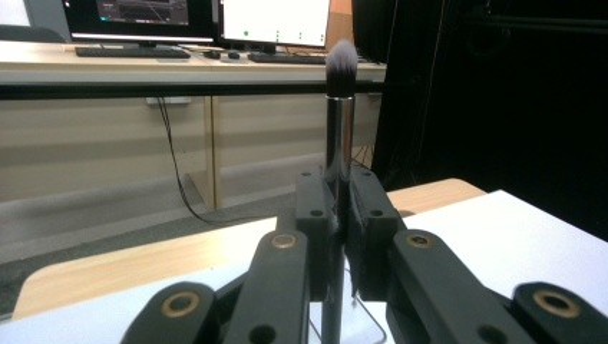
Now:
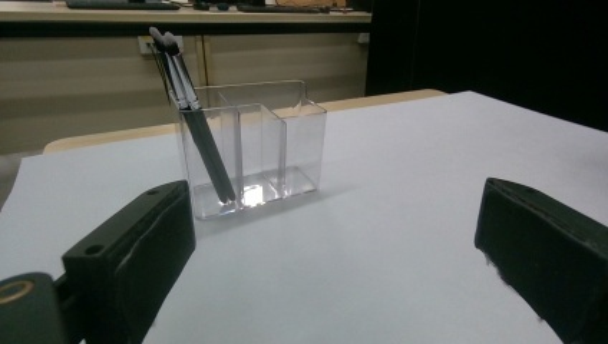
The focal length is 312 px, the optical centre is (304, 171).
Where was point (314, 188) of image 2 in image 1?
out of view
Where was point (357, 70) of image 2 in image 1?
[365, 119]
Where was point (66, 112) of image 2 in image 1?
[64, 161]
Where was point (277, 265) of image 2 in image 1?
out of view
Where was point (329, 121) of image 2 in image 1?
hidden
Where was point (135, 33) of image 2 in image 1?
[143, 94]
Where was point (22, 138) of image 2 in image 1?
[13, 187]
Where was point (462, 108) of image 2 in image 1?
[500, 221]
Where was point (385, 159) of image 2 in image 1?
hidden
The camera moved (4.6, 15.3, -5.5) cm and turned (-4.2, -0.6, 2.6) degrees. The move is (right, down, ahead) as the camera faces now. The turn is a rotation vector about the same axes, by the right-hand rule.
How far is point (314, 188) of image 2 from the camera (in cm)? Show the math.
Match in image 1: out of view, so can't triangulate
Depth by eye: about 32.3 cm
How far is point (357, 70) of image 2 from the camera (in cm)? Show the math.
Match in image 1: (365, 119)
Lens distortion: small
With the camera's turn undone = (365, 119) rotated by (4.2, 0.6, -2.6) degrees = (366, 92)
Parallax in y = 92 - 70 = 22 px
Pixels from centre = 92 - 171 = -79 px
Depth = (focal length * move down - pixels from centre * move ahead) / parallax = (312 * 15.3 - (-79) * (-5.5)) / 22 = (4773.6 - 434.5) / 22 = 4339.1 / 22 = 197.2 cm
